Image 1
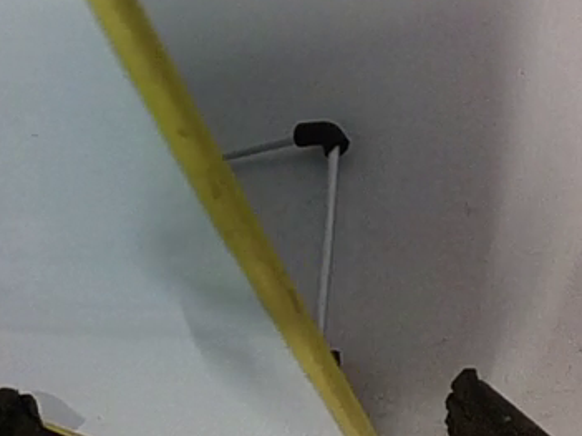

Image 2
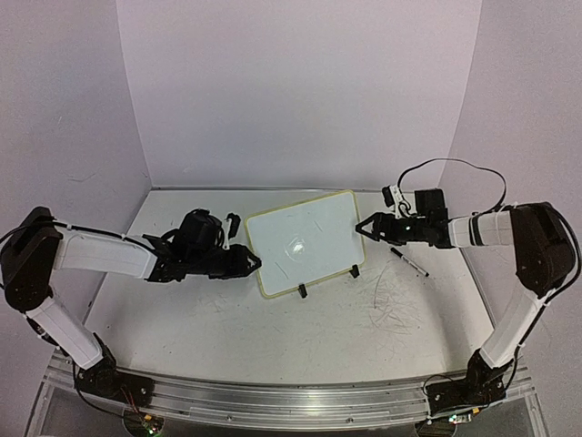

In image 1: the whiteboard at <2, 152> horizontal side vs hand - Left.
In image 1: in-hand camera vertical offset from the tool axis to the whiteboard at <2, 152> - 3.2 centimetres up.
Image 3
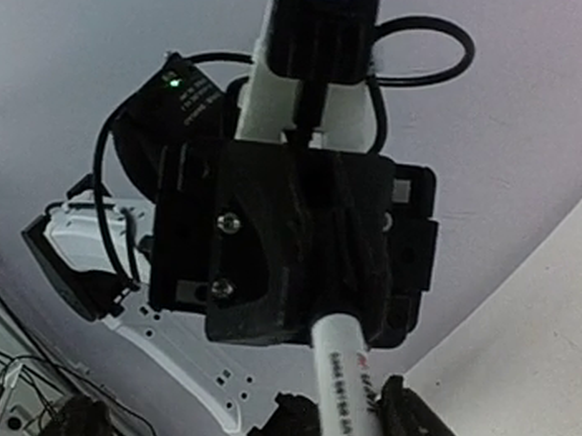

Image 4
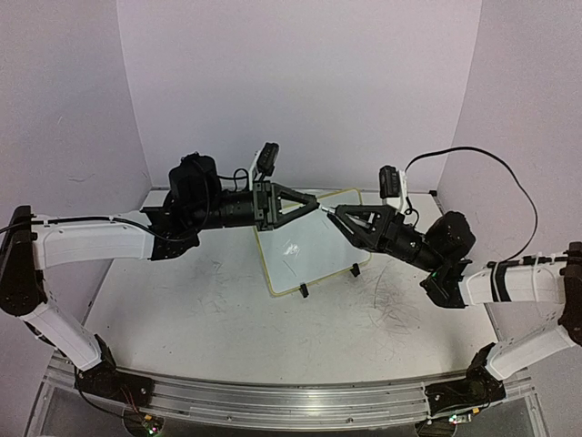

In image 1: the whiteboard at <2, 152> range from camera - 11.9 centimetres.
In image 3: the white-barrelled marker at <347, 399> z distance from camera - 8.5 centimetres.
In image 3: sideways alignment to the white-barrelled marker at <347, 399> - 1.6 centimetres right.
